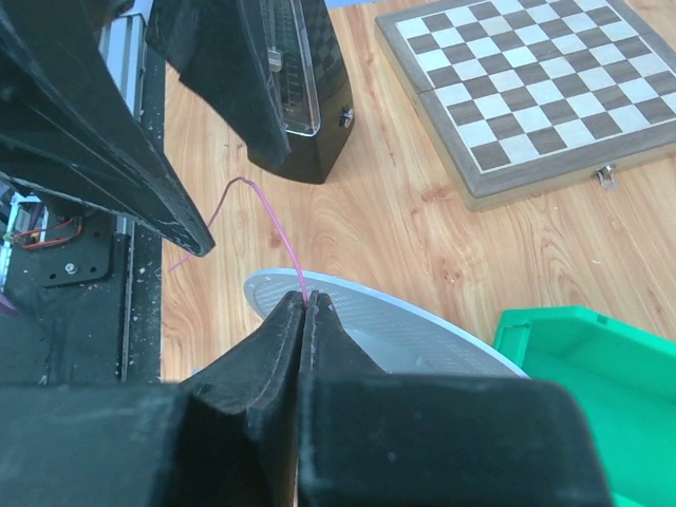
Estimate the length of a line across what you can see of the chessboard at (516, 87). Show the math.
True size ≈ 29.6 cm
Edge pixels: (418, 115), (666, 45)
Size in pixels = √((666 − 418)² + (115 − 45)²) = 258 px
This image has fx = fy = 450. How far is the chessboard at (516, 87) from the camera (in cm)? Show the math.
Distance = focal length × true size / size in pixels = 450 × 29.6 / 258 = 51.6 cm
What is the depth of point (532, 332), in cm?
36.0
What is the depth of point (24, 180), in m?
0.15
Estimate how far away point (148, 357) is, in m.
0.42
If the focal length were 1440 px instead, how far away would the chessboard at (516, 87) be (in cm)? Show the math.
Distance = focal length × true size / size in pixels = 1440 × 29.6 / 258 = 165.2 cm
